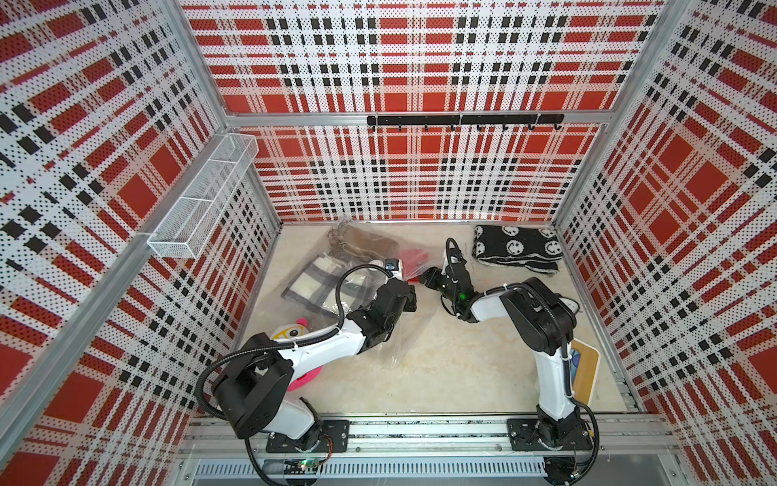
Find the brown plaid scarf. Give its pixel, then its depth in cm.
(345, 239), 109.8 cm
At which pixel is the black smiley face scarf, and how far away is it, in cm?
(539, 248), 107.7 cm
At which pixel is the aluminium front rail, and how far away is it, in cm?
(614, 435), 76.2 cm
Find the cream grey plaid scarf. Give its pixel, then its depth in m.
(317, 284), 0.969 m
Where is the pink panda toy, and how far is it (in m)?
(300, 326), 0.885 m
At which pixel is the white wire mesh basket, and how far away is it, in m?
(180, 234), 0.692 m
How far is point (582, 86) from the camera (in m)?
0.859
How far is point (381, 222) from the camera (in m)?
1.311
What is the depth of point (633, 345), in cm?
87.6
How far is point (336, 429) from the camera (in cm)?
75.4
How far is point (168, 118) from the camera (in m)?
0.716
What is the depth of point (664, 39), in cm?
74.8
